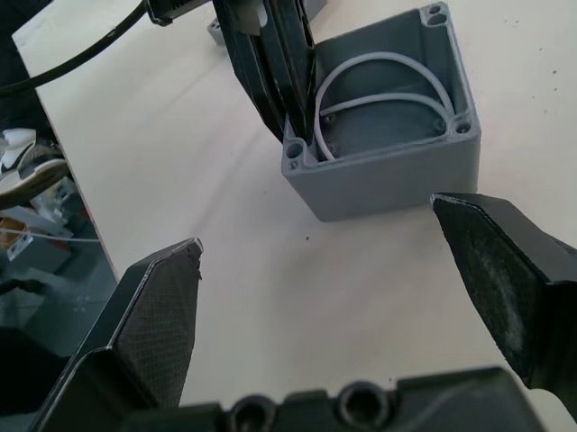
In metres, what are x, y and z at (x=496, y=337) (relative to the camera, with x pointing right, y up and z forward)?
(0.045, -0.027, 0.077)

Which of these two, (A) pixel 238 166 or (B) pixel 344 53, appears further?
(A) pixel 238 166

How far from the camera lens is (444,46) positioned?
145mm

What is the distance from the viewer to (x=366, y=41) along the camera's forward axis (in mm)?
158

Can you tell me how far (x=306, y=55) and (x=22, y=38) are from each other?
507 mm

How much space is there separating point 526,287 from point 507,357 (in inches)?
0.81

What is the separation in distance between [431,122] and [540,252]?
113 mm

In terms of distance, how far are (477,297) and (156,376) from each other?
0.237 feet

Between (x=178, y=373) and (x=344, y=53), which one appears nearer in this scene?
(x=178, y=373)

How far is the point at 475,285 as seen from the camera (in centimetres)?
8.3

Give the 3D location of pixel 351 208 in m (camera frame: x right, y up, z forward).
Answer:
(0.028, 0.003, 0.161)

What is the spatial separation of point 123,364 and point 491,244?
2.91 inches

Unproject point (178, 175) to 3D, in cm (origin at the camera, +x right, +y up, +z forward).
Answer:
(-7.5, 2.6, 23.9)

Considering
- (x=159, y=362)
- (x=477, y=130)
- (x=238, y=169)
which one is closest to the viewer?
(x=159, y=362)

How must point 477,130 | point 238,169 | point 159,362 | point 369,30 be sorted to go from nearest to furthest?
point 159,362
point 477,130
point 369,30
point 238,169

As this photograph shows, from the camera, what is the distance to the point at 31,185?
79.0 cm

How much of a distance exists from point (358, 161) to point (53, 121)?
322 mm

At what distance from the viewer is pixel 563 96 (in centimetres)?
17.0

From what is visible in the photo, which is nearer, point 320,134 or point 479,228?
point 479,228

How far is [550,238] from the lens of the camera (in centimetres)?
6.6

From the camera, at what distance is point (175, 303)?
8.2 cm

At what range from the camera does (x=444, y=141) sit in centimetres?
11.5

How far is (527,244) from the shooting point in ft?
0.213
